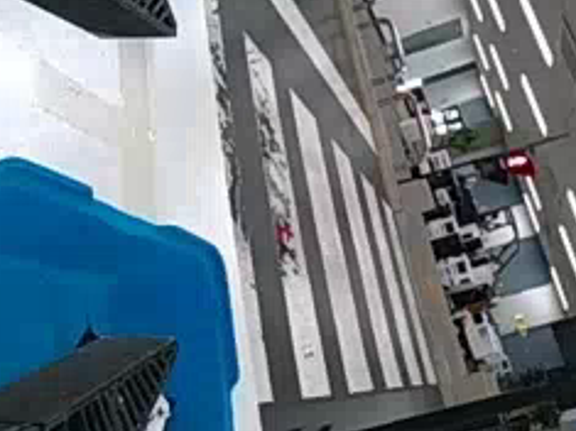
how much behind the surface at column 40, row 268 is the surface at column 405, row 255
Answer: 6.54 m.
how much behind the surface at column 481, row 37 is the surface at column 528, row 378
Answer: 3.71 m.
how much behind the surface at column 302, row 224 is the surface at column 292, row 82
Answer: 0.81 m.
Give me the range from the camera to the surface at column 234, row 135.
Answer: It's roughly 2.82 m from the lens.
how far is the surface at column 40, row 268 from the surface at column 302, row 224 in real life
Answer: Best guess: 2.97 m.
